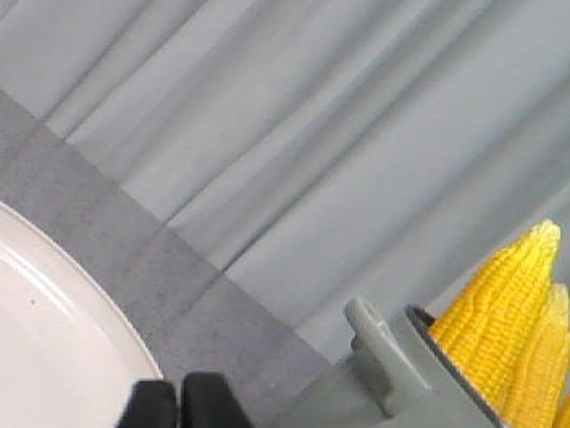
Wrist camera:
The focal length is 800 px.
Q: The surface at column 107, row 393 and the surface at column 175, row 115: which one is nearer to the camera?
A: The surface at column 107, row 393.
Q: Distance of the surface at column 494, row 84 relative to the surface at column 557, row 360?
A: 0.342 m.
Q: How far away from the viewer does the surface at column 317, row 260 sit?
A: 0.843 m.
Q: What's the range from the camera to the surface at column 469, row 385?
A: 0.399 m.
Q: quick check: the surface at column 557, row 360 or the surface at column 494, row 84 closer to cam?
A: The surface at column 557, row 360.
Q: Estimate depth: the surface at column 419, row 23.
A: 0.764 m.
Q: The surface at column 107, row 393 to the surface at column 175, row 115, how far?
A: 0.417 m.
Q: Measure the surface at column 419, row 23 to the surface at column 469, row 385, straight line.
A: 0.449 m.
